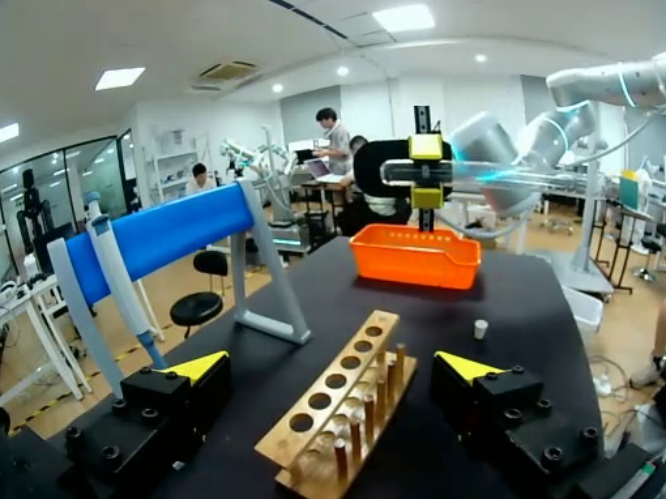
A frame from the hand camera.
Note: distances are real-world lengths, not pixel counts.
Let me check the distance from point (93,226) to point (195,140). 5.16 metres
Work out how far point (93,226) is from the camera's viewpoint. 0.18 metres
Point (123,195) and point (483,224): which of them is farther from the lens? point (123,195)
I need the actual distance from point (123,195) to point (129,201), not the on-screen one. 0.21 metres
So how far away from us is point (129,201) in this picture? 4.53 metres
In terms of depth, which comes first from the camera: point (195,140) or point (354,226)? point (354,226)
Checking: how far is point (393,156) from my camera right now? 0.30 metres
